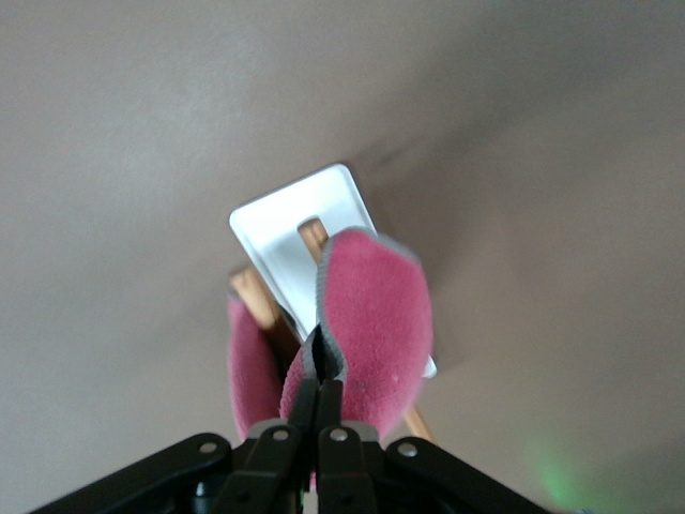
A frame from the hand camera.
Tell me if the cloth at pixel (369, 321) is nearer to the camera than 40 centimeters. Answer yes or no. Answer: yes
